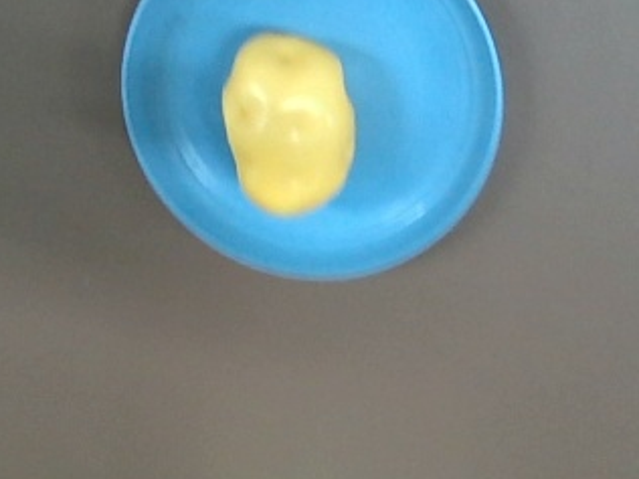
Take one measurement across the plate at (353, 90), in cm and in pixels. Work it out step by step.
Real size ≈ 19.5 cm
Opposite edges: (122, 90), (500, 90)
Size in the image = 500 - 122 = 378 px
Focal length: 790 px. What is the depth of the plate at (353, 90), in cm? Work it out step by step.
Depth = focal length · real size / size in the image = 790 · 19.5 / 378 = 40.8 cm
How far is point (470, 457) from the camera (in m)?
0.513
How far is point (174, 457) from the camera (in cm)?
55.4
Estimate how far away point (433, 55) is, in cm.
39.5
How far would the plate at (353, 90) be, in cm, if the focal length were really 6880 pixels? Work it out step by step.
Depth = focal length · real size / size in the image = 6880 · 19.5 / 378 = 354.9 cm
